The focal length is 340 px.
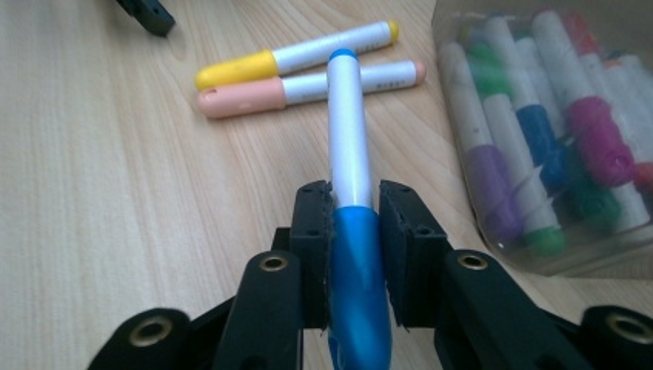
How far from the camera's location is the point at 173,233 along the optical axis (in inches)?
6.08

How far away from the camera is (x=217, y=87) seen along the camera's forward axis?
0.181 m

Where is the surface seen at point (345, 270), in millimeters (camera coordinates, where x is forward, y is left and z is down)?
(89, -5, 23)

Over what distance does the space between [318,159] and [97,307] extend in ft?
0.388

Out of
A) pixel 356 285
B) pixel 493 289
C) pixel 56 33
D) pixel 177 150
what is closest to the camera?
pixel 493 289

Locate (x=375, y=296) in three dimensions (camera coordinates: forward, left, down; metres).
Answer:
(0.086, -0.013, 0.029)

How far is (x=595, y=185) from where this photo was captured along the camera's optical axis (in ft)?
0.474

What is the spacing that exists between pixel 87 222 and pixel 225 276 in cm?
7.1

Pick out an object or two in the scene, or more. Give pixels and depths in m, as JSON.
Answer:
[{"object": "blue-capped white marker pen", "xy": [350, 202], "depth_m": 0.106}]

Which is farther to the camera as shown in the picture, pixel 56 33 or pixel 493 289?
pixel 56 33

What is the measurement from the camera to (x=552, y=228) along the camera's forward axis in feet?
0.458

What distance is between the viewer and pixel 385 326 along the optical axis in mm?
84

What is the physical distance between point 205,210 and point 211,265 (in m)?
0.028

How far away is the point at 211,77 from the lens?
184mm

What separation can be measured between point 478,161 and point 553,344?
127mm

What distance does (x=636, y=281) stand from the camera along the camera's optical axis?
15.6 centimetres

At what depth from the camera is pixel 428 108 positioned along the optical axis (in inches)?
7.98

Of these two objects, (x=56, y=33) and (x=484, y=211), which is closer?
(x=484, y=211)
